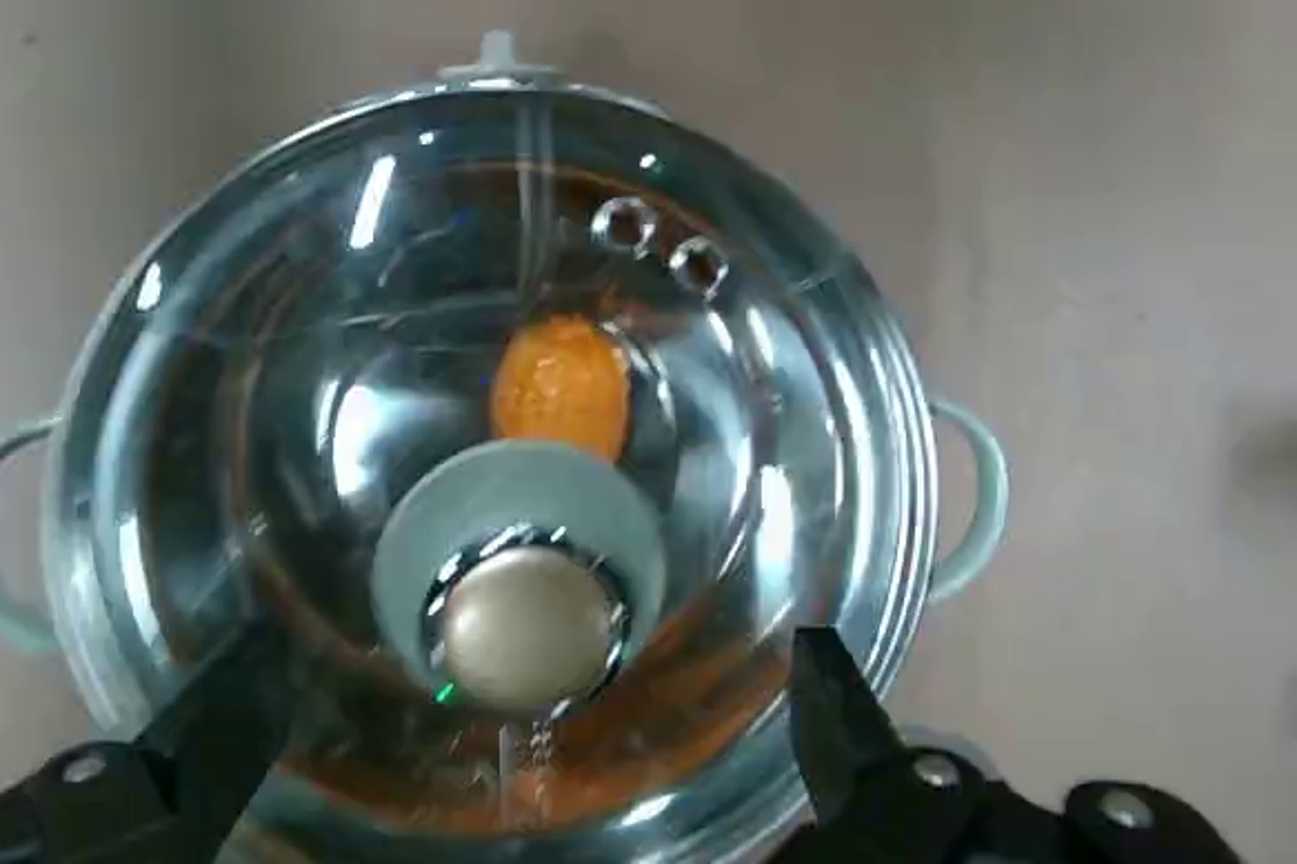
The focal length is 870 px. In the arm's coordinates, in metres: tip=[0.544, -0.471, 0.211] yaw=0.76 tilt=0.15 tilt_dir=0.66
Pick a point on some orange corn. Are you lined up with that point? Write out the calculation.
Orange corn: pixel (558, 385)
Where the gripper would land: (540, 619)
Gap right in the image ≈ 0.015 m
Gap up in the image ≈ 0.024 m
Image right, in the arm's axes = (cos(yaw), sin(yaw)) = (cos(0.76), sin(0.76)) = (0.725, 0.689)
Image up, in the arm's axes = (-sin(yaw), cos(yaw)) = (-0.689, 0.725)
Move = gap right × image right + gap up × image up = 0.015 × (0.725, 0.689) + 0.024 × (-0.689, 0.725) = (-0.006, 0.028) m
Target = tip + move = (0.544, -0.471) + (-0.006, 0.028) = (0.538, -0.443) m
Distance to move = √((-0.006)² + 0.028²) = 0.029 m
Lined up (within 0.02 m)? 0.029 ≥ 0.02, so no
